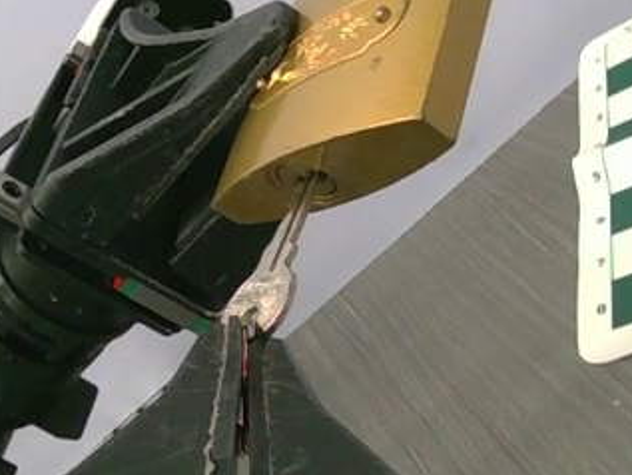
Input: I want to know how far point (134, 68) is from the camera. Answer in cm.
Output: 25.2
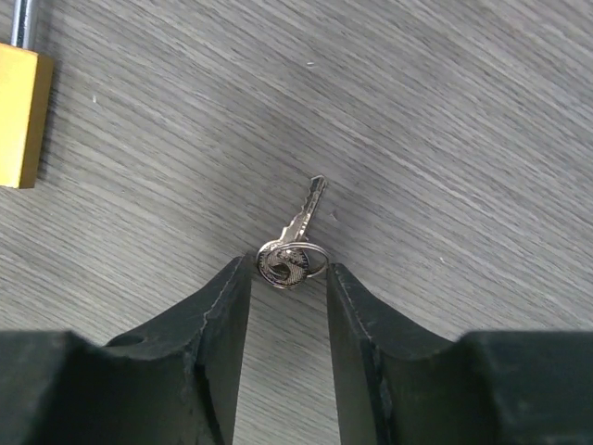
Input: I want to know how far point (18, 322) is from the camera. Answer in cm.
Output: 15.3
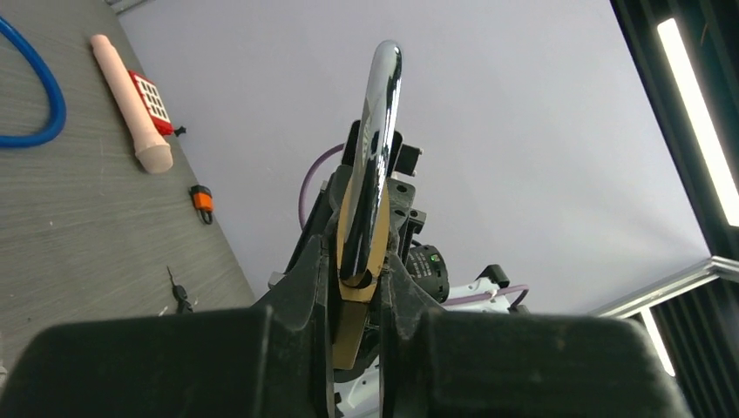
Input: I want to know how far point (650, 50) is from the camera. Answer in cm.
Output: 209.2
